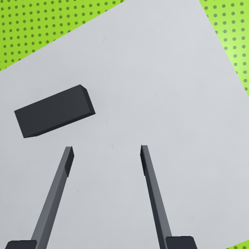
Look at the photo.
Determine whether point [86, 128] is positioned farther from the camera than the block @ [54, 111]. True or false? -> true
Estimate the camera's range to point [192, 114]. Tell me briefly. -> Estimated at 17.5 centimetres.
Depth estimate for point [94, 121], please. Tell me briefly. -> 17.9 centimetres.
